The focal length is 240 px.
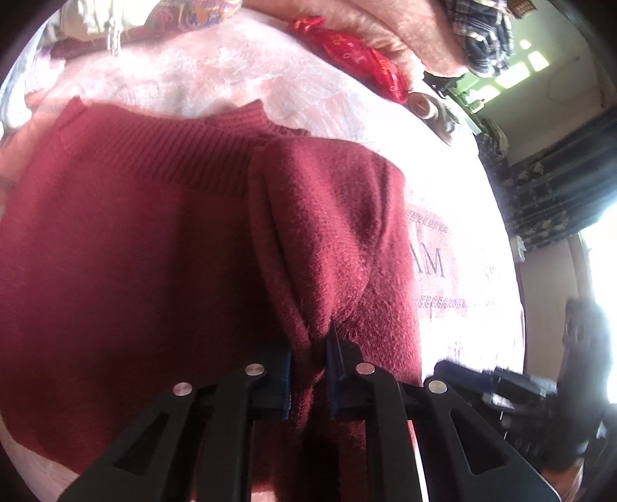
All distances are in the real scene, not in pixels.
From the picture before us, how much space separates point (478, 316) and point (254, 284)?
349 millimetres

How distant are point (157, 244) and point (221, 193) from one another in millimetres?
55

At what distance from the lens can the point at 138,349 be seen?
0.094 m

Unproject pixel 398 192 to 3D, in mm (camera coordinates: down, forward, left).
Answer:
(-53, 164, -68)

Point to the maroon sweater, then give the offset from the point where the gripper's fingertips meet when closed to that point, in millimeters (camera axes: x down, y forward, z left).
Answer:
(216, 247), offset (-44, 0, 53)

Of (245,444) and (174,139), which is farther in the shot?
(174,139)

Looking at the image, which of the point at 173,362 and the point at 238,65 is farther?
the point at 238,65

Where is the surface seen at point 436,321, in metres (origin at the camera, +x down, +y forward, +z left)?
(0.068, 0.240, -0.149)

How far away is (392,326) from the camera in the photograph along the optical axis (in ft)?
0.371

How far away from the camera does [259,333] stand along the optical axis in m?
0.124

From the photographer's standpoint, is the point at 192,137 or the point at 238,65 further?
the point at 238,65

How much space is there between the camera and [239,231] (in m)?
0.141

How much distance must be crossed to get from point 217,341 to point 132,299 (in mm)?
52

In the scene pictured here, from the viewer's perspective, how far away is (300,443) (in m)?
0.094

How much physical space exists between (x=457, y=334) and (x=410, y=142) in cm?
31.3

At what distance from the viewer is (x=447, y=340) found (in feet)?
0.788

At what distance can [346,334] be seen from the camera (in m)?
0.105

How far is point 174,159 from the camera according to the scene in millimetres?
138
